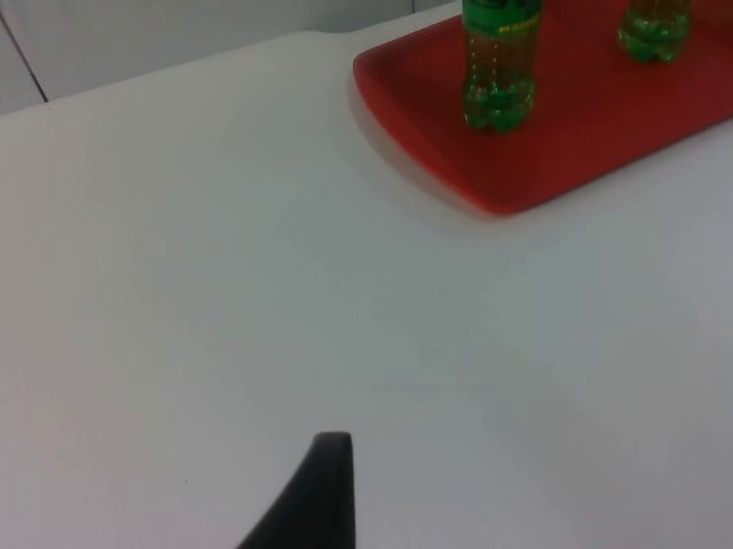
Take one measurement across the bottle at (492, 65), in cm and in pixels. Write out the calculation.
Actual size: about 5.2 cm
Endpoints: (467, 65), (533, 65)
Size in pixels = 533 - 467 = 66 px
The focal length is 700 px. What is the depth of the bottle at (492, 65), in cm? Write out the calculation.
Distance from the camera = focal length * actual size / size in pixels = 700 * 5.2 / 66 = 55.2 cm
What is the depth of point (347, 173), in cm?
59.8
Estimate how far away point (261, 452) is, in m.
0.438
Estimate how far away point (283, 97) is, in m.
0.674
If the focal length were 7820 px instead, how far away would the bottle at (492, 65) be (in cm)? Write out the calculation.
Distance from the camera = focal length * actual size / size in pixels = 7820 * 5.2 / 66 = 616.1 cm
